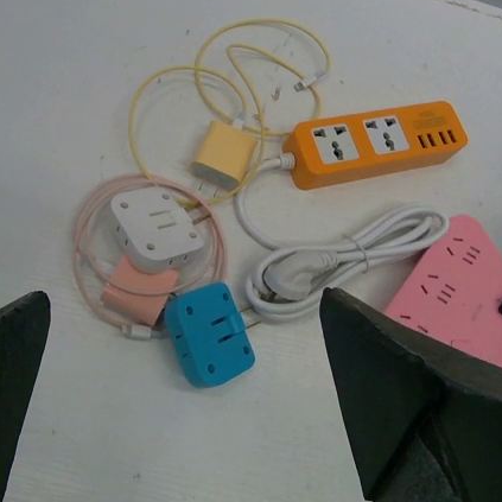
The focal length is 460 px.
1. Does 6 cm of forward motion overshoot the white plug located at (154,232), in terms of where the gripper's fingertips end up? Answer in JSON.
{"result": false}
2. Would the white plug have to shift to the right or to the left to be centred horizontally in the shot? Answer in JSON.
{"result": "right"}
3. As the image shows it, is the white plug left or right of the socket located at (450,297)? Answer in JSON.
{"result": "left"}
4. Would moving the gripper ahead by 20 cm carry its fingertips past the socket? Answer in JSON.
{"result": true}
